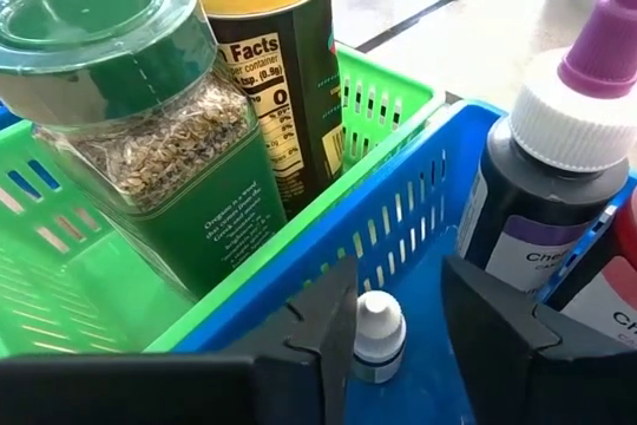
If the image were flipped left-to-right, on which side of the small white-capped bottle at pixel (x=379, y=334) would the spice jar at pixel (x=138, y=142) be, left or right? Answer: right
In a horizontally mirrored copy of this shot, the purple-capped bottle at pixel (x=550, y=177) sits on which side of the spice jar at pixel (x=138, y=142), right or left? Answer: left
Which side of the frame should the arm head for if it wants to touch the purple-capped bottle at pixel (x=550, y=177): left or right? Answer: right
